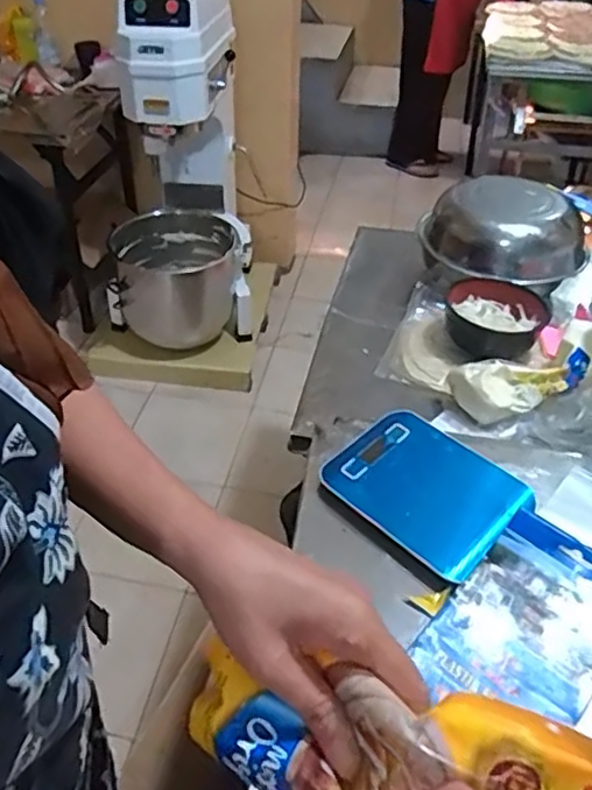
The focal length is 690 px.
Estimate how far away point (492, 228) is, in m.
1.054
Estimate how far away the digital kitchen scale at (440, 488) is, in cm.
67.4
